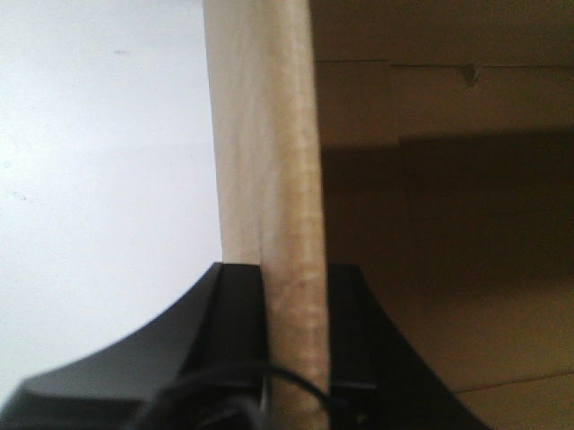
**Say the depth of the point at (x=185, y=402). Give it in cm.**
Looking through the camera, the point at (x=185, y=402) is about 6.1 cm away.

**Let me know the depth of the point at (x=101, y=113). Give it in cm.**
Looking through the camera, the point at (x=101, y=113) is about 42.7 cm away.

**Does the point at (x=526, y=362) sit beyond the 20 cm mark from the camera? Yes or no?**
yes

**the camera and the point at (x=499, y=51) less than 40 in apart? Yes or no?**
yes

